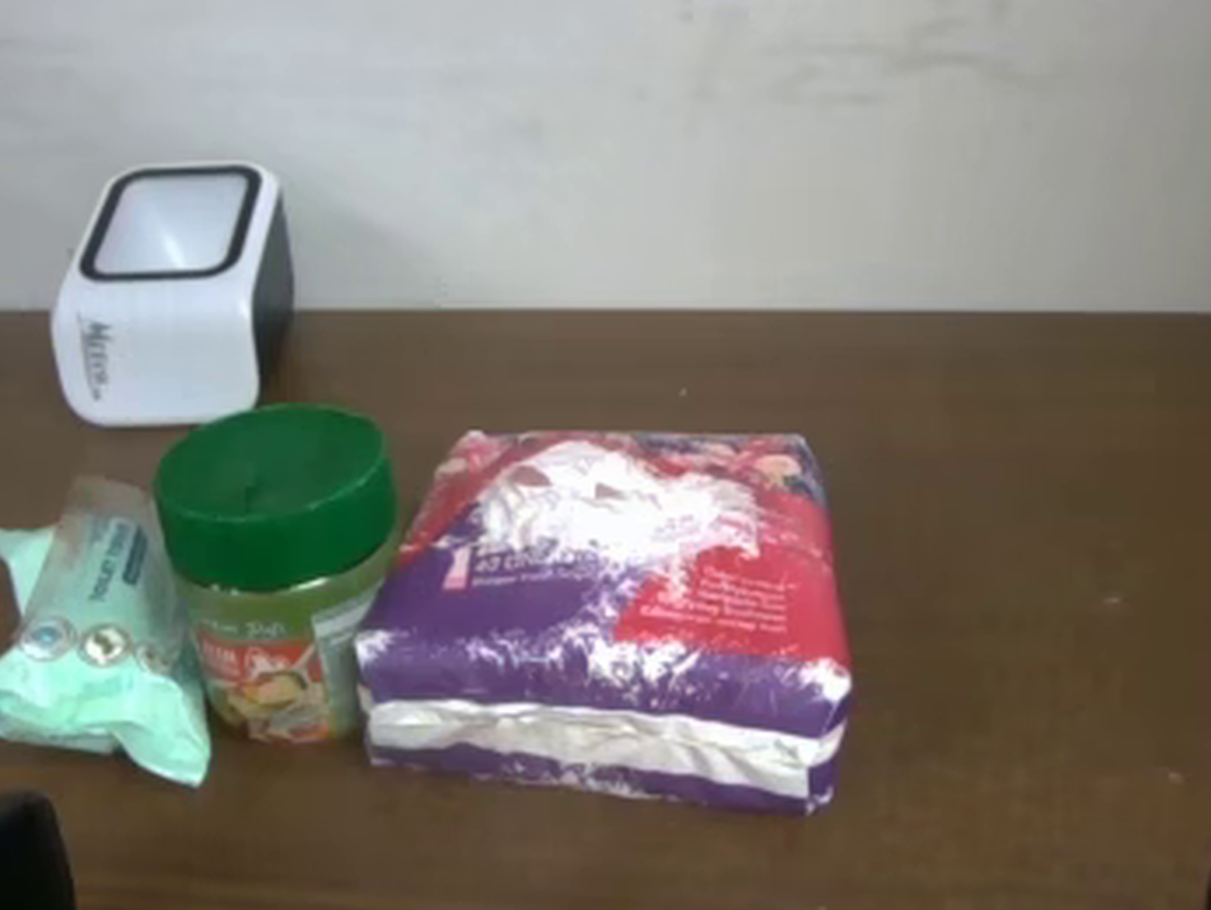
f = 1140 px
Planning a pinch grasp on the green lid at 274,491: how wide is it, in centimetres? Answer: Close to 6.1 centimetres.
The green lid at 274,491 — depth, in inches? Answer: The depth is 12.2 inches.
